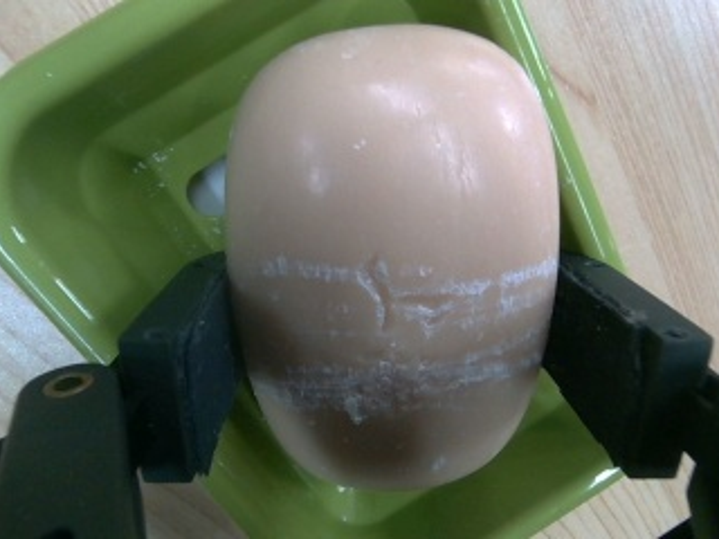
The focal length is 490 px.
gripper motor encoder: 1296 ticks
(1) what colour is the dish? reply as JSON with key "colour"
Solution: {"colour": "green"}
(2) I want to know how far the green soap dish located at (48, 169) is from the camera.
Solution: Around 8.2 centimetres
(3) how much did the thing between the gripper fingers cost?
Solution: can't tell from a photo
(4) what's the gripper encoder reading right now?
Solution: The gripper motor encoder reads 1296 ticks.
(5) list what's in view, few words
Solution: soap-like bar, dish, gripper fingers, wood-grain surface
